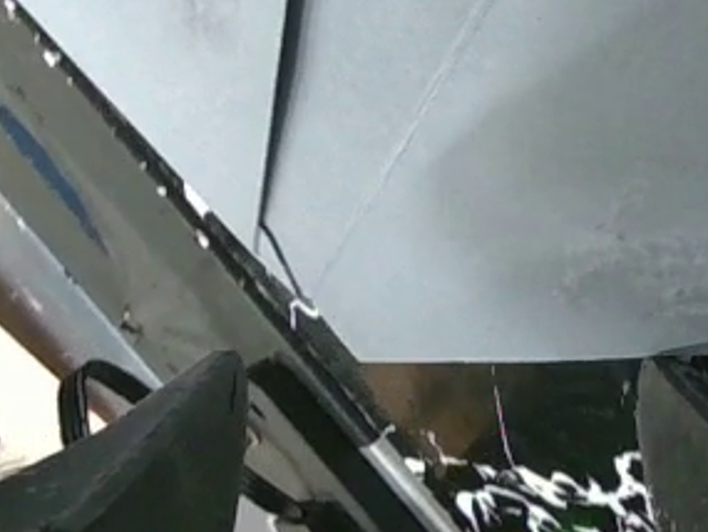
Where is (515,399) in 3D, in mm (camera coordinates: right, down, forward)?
(31, 25, 183)

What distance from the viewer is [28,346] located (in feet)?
1.523

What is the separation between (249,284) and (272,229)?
3.3 cm

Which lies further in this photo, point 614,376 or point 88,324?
point 88,324

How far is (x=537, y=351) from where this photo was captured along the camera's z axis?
6.57 inches

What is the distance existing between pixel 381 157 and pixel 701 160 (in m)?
0.064

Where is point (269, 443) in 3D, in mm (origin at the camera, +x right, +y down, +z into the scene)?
(-23, 49, 276)

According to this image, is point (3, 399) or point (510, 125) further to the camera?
point (3, 399)

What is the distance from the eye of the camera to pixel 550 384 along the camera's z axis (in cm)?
17.1

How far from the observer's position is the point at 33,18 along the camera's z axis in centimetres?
23.9

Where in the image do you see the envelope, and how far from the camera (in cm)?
(520,13), 12.0 cm

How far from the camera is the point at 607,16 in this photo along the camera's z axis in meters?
0.110

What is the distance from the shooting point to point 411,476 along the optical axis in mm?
246

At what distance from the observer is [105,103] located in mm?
237

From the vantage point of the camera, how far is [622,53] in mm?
112

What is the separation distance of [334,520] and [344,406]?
0.164 ft

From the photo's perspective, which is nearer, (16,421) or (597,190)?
(597,190)

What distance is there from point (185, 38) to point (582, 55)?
94mm
